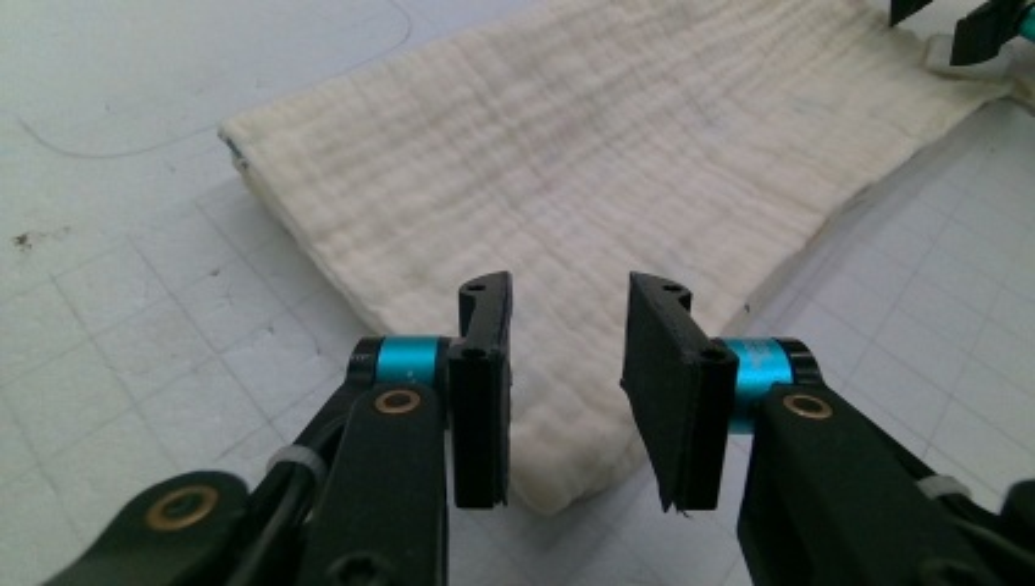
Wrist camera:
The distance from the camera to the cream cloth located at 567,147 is 7.4 inches.
